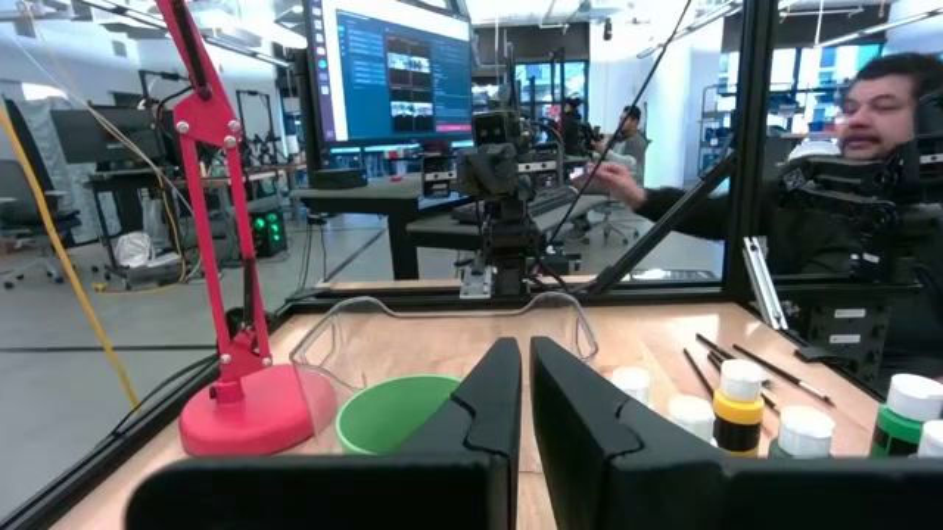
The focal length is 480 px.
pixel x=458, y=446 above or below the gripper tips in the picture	Below
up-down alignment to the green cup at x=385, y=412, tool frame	129 millimeters down
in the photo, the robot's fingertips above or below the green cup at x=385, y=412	Above
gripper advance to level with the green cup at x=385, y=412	152 millimeters
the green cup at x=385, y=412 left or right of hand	Left
